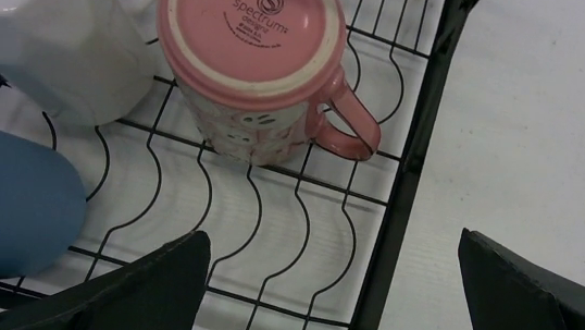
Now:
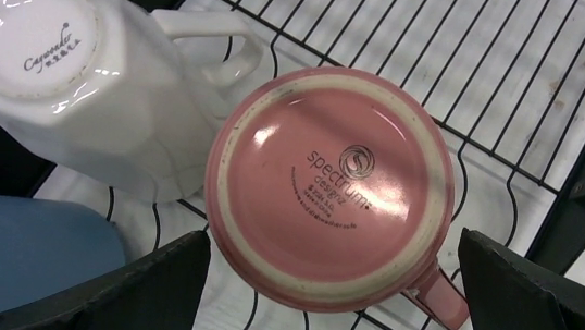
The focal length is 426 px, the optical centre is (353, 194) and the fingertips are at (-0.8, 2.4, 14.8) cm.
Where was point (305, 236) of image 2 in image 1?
[247, 55]
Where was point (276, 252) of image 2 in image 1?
[230, 70]
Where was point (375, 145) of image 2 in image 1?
out of view
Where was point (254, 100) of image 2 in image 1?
out of view
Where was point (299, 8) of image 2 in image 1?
out of view
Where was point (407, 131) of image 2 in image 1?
out of view
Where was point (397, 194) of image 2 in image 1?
[304, 20]
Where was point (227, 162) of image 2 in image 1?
[174, 11]
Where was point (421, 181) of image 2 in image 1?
[319, 8]
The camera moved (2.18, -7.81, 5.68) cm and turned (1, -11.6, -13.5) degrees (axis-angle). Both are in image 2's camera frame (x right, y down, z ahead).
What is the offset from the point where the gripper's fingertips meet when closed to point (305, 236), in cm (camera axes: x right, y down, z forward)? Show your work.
Same point in image 1: (247, 55)
Lens distortion: small
Corrected for the turn = (247, 55) rotated by (-1, 11.6, 13.5) degrees = (368, 56)
Disparity in y = 56 - 236 = -180 px
Pixels from centre = 56 - 194 = -138 px
Depth = (focal length * move down - pixels from centre * move ahead) / disparity = (426 * (-7.81) - (-138) * 5.68) / (-180) = (-3327.06 - (-783.84)) / (-180) = -2543.22 / (-180) = 14.1 cm
Right of the camera = (x - centre x) * depth / focal length = (305 - 353) * 14.1 / 426 = -1.6 cm
Down from the camera = (y - centre y) * depth / focal length = (236 - 194) * 14.1 / 426 = 1.4 cm
From the fingertips = (right, down, depth) - fingertips = (-1.6, 1.4, 14.1) - (-0.8, 2.4, 14.8) = (-0.8, -1.0, -0.7) cm
If I closed now, would that point be between the fingertips? maybe
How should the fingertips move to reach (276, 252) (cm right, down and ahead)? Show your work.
Same point in image 1: (230, 70)
Lens distortion: small
Corrected for the turn = (230, 70) rotated by (-1, 11.6, 13.5) degrees = (349, 67)
Disparity in y = 67 - 252 = -185 px
Pixels from centre = 67 - 194 = -127 px
Depth = (focal length * move down - pixels from centre * move ahead) / disparity = (426 * (-7.81) - (-127) * 5.68) / (-185) = (-3327.06 - (-721.36)) / (-185) = -2605.7 / (-185) = 14.1 cm
Right of the camera = (x - centre x) * depth / focal length = (276 - 353) * 14.1 / 426 = -2.5 cm
Down from the camera = (y - centre y) * depth / focal length = (252 - 194) * 14.1 / 426 = 1.9 cm
From the fingertips = (right, down, depth) - fingertips = (-2.5, 1.9, 14.1) - (-0.8, 2.4, 14.8) = (-1.7, -0.5, -0.7) cm
If I closed now, would that point be between the fingertips? yes
